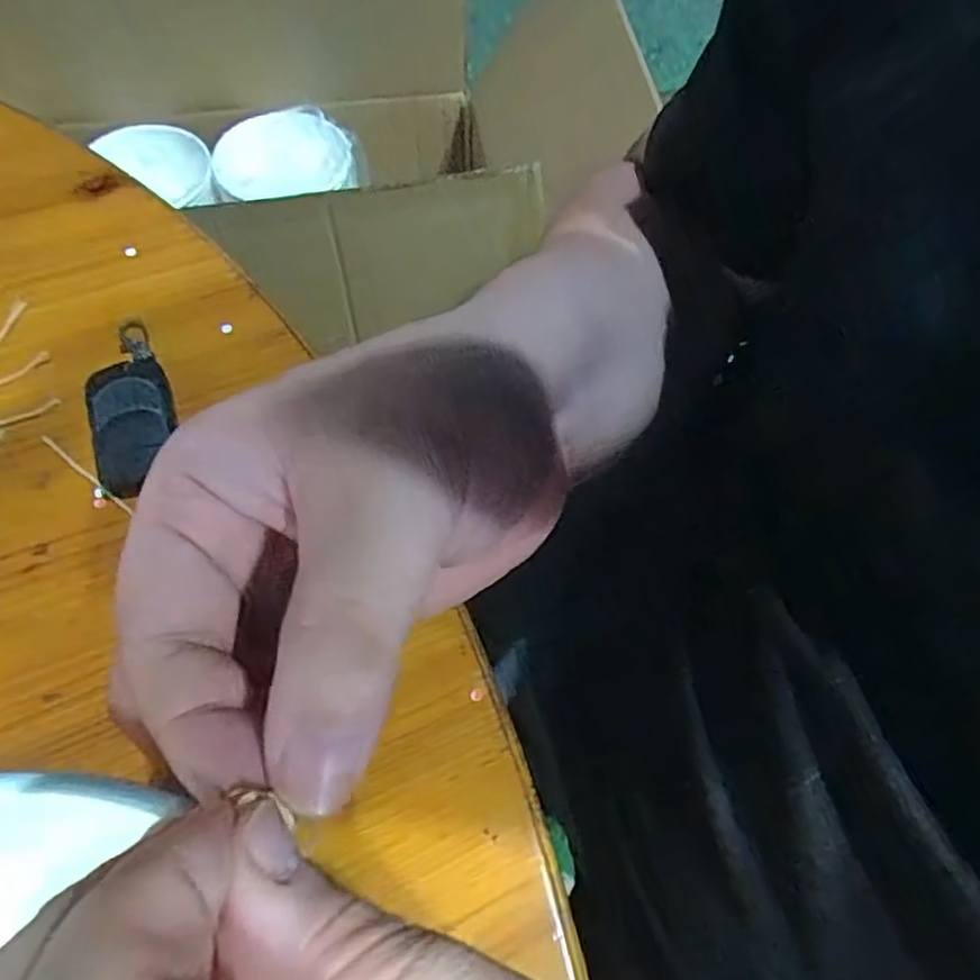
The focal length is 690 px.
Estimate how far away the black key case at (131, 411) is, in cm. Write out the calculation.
Edge pixels: (119, 329), (143, 483)
Physical size ≈ 7.0 cm
Apparent size = √((143 − 119)² + (483 − 329)²) = 156 px
Distance from the camera = focal length × physical size / apparent size = 690 × 7.0 / 156 = 31.0 cm
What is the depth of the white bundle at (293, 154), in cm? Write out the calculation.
Edge pixels: (211, 163), (354, 144)
Physical size ≈ 17.5 cm
Apparent size = √((354 − 211)² + (163 − 144)²) = 144 px
Distance from the camera = focal length × physical size / apparent size = 690 × 17.5 / 144 = 83.9 cm
